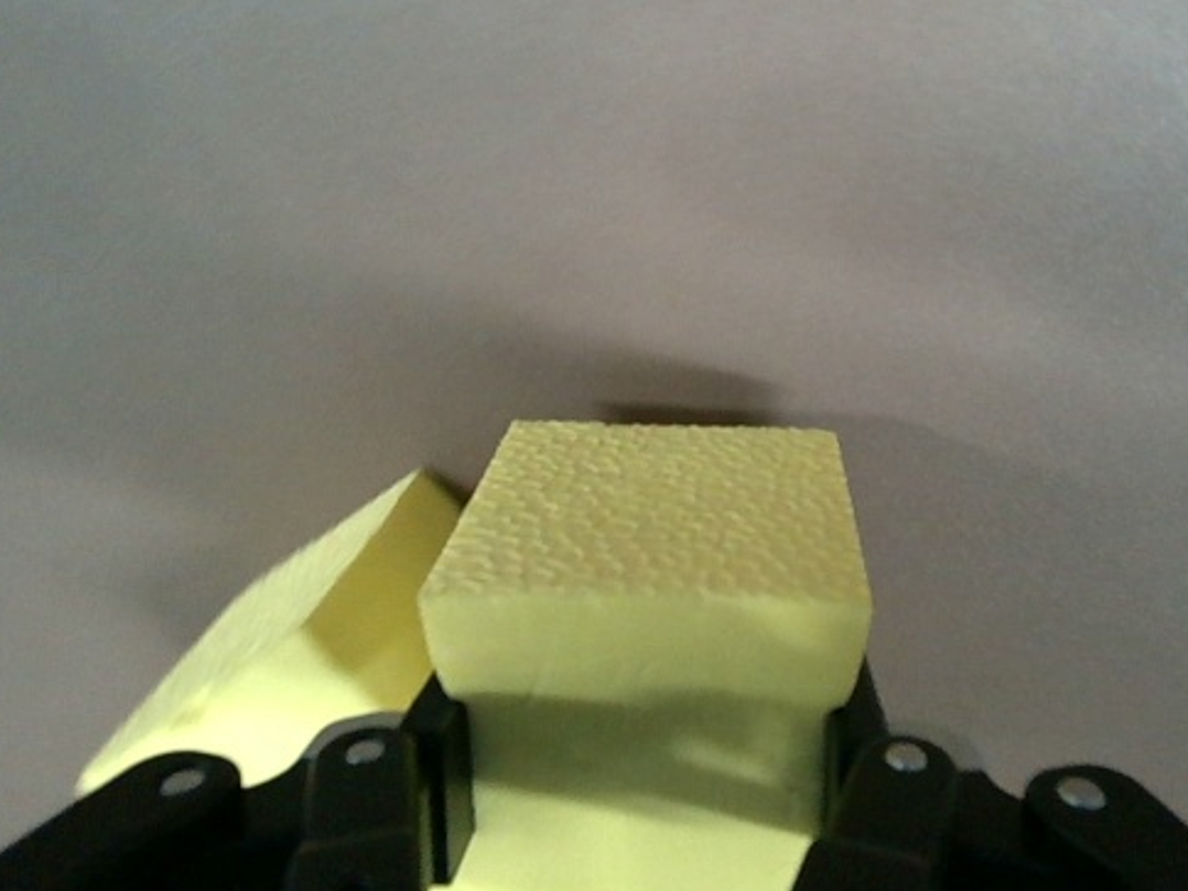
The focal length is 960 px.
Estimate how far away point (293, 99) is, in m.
0.183
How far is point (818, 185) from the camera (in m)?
0.183
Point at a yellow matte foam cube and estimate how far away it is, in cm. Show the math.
Pixel: (644, 600)
Edge pixels: (438, 671), (857, 671)
Apparent size = 857 - 438 = 419 px
Real size ~ 5.6 cm
Depth = focal length * real size / apparent size = 960 * 5.6 / 419 = 12.8 cm
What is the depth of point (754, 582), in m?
0.126
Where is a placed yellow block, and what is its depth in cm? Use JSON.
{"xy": [315, 649], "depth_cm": 15.6}
